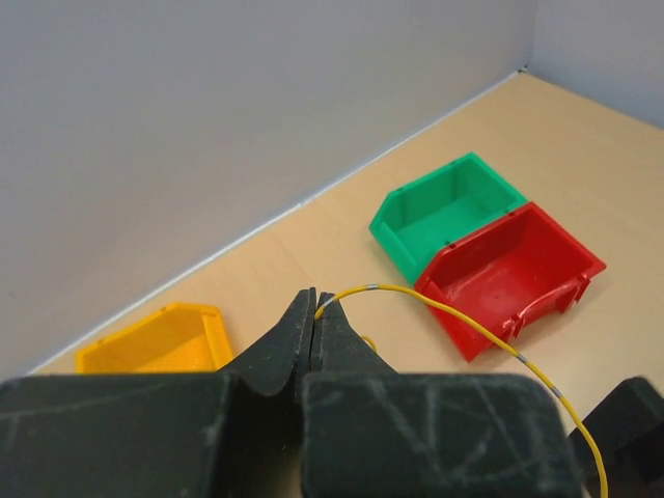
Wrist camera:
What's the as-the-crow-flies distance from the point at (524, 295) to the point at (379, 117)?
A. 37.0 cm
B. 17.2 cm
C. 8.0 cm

A

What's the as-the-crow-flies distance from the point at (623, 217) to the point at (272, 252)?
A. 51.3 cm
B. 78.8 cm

A

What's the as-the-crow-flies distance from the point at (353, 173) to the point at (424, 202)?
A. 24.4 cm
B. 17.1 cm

B

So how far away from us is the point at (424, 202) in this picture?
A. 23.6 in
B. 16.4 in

A

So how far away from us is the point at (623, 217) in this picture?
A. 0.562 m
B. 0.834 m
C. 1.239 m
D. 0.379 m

A

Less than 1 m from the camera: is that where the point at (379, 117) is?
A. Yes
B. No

A

